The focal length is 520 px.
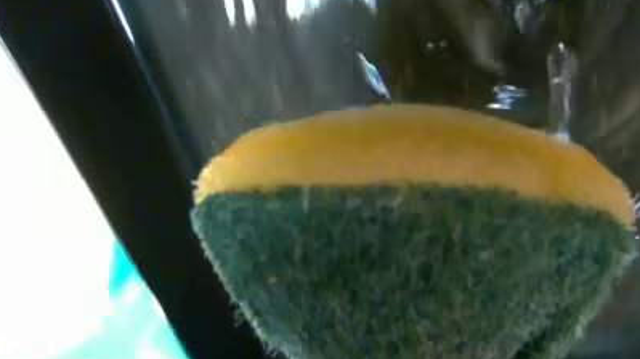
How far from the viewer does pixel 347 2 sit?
133mm

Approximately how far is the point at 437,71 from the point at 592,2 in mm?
40

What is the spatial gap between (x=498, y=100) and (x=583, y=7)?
0.030m

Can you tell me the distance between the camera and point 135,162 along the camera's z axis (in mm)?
152

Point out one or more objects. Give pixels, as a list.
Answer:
- sponge (416, 266)

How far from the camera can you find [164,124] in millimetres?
162

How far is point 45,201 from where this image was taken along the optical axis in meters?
0.204

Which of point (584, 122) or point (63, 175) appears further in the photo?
point (63, 175)

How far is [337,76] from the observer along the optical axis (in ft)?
0.471

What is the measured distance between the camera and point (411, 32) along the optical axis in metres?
0.132

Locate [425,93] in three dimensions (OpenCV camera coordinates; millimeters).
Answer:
(29, -23, 139)

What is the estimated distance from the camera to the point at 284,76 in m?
0.148

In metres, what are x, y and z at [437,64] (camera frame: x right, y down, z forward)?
(0.031, -0.030, 0.134)

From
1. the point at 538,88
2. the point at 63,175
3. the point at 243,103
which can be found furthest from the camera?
the point at 63,175

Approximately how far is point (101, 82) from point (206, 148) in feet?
0.113

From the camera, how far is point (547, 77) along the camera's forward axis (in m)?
0.128

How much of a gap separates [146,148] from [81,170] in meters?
0.023

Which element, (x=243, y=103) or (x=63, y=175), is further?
(x=63, y=175)
